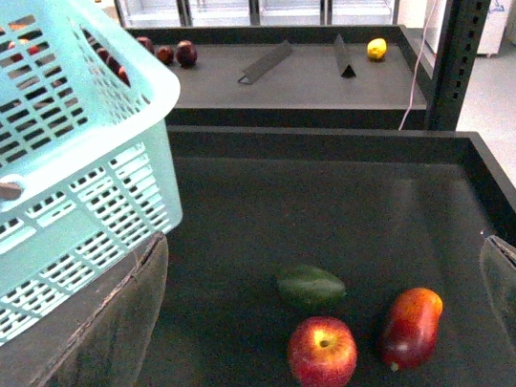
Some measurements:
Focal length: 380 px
[INFO] Vertical direction from the tool axis to the green fruit in wrist view: down
[INFO] the apple seen at 323,353 left/right from fingers: 0.026 m to the right
[INFO] the apple seen at 323,353 up/down offset (gripper frame): 0.334 m down
[INFO] TCP to the apple seen at 323,353 along tool axis: 0.188 m
